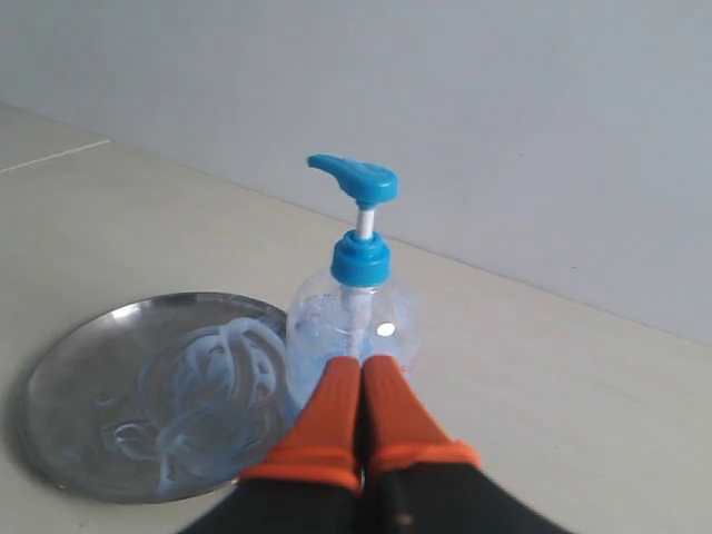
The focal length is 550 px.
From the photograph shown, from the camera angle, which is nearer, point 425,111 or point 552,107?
point 552,107

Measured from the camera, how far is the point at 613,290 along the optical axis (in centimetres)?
65.4

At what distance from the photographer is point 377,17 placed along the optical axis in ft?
2.165

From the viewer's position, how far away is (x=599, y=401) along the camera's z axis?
0.536m

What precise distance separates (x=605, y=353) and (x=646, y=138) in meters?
0.231

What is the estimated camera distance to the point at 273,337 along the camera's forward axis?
57.5cm

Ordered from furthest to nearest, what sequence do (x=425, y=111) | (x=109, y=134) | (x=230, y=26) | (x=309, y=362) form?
(x=109, y=134)
(x=230, y=26)
(x=425, y=111)
(x=309, y=362)

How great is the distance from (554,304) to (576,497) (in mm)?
277

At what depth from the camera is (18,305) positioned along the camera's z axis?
0.596 m

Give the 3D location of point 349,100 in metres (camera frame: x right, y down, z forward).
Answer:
(-0.006, -0.194, 0.733)

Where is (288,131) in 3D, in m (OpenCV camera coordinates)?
(-0.096, -0.168, 0.809)

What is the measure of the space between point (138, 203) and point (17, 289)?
9.39 inches

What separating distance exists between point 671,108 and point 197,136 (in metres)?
0.681

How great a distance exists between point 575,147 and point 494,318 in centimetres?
21.2

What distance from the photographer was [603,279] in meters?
0.655

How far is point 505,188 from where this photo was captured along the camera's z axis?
0.672 m

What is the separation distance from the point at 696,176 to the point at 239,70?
598 mm

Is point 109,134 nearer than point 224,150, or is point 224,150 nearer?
point 224,150

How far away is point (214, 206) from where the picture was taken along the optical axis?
83.6cm

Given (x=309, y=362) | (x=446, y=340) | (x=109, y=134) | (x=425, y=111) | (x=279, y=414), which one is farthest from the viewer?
(x=109, y=134)

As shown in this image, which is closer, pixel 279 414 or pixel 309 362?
pixel 309 362

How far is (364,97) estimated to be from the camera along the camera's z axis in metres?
0.719

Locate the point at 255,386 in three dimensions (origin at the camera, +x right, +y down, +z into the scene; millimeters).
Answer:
(-94, 134, 522)
